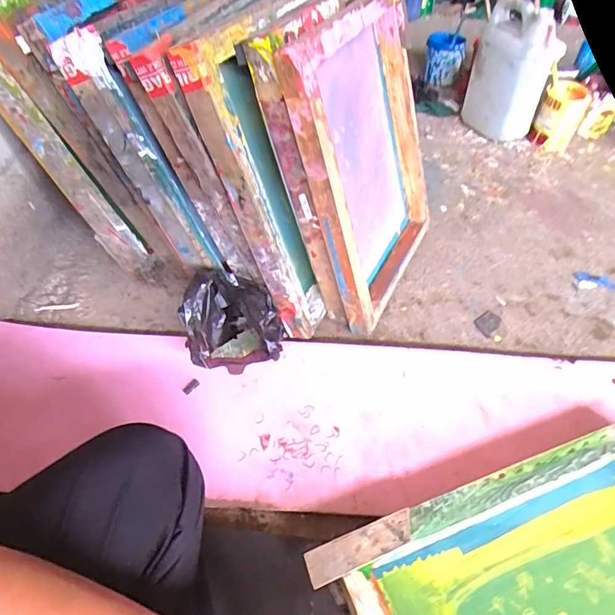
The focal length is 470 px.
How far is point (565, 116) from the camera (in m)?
1.200
